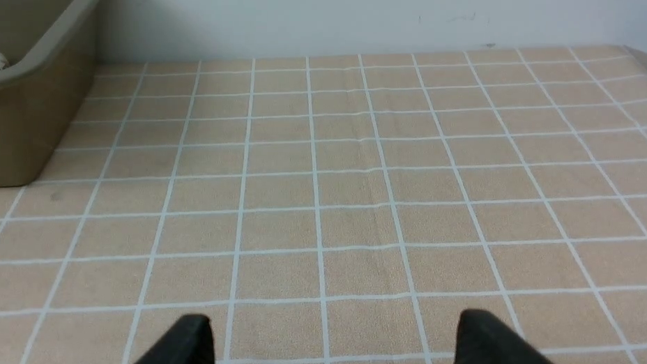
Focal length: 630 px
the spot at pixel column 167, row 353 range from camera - 3.8 inches.
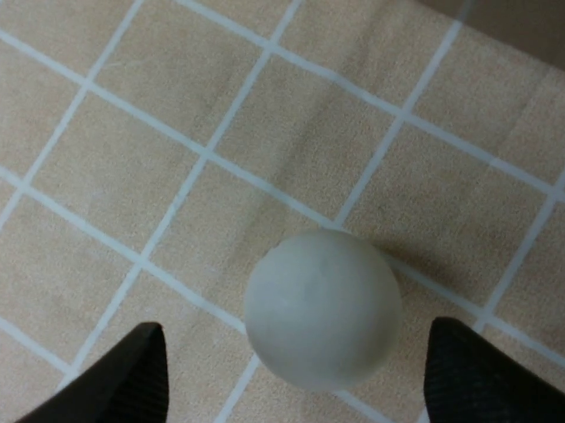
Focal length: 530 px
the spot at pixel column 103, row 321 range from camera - 6.5 inches.
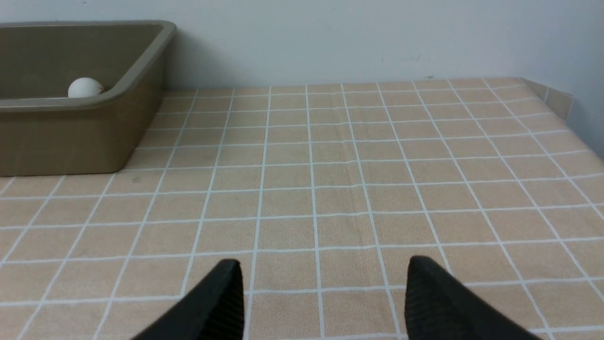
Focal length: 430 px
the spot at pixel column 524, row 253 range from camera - 12.9 inches.
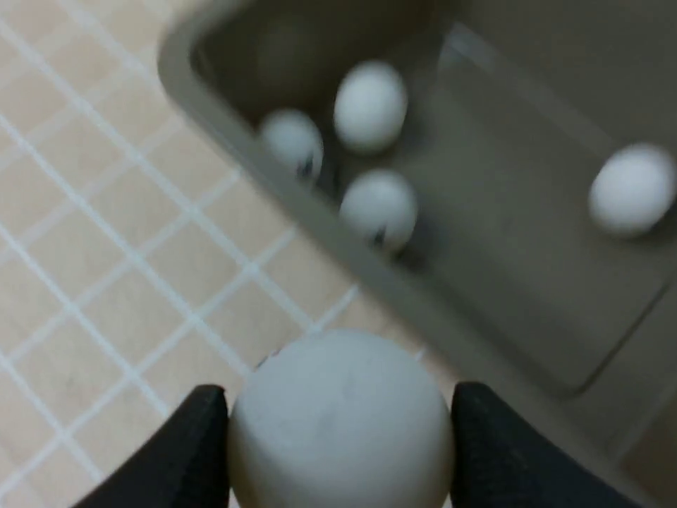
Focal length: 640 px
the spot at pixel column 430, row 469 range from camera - 4.1 inches.
